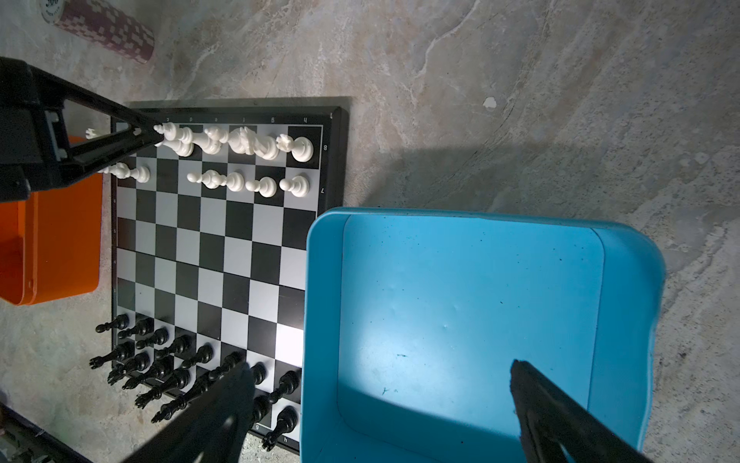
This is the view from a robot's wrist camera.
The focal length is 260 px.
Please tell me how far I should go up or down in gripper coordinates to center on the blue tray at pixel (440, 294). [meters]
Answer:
down 0.044m
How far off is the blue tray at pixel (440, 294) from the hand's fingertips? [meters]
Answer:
approx. 0.114m
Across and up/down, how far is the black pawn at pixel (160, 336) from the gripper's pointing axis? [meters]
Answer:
left 0.227m and down 0.128m
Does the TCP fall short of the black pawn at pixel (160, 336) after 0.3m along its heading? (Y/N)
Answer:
N
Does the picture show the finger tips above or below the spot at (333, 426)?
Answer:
above
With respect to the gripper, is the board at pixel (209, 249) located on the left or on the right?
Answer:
left
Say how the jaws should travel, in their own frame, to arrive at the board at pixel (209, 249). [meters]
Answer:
left 0.162m, down 0.042m and forward 0.154m
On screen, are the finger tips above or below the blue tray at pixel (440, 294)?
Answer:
below
